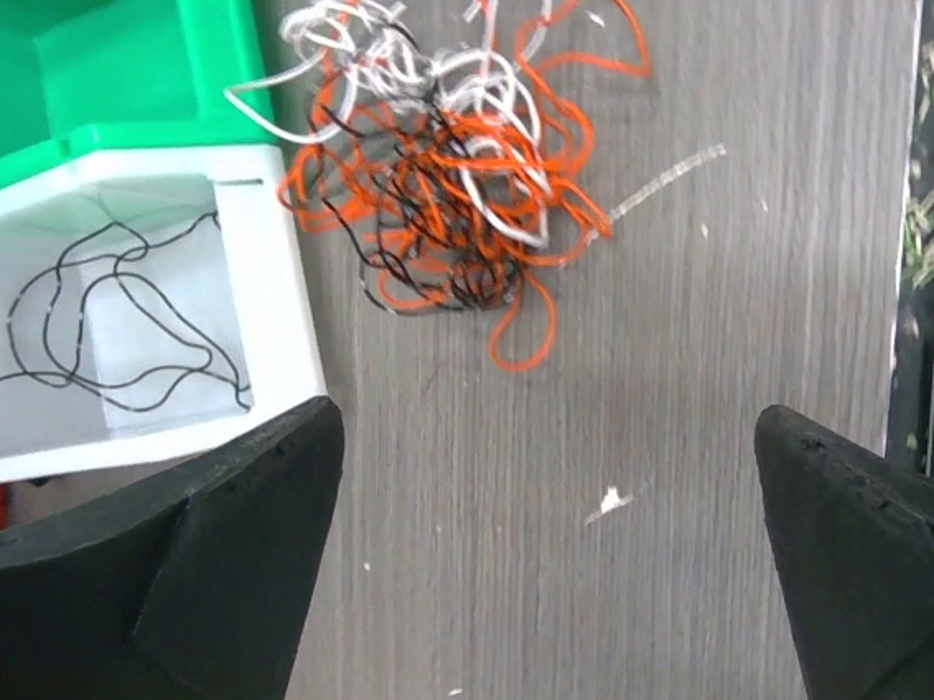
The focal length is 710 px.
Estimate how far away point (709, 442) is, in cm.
27.4
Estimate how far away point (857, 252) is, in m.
0.250
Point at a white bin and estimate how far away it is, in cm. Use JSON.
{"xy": [56, 430], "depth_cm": 35.7}
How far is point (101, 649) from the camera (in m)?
0.070
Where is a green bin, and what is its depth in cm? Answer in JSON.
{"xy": [61, 40], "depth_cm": 37.7}
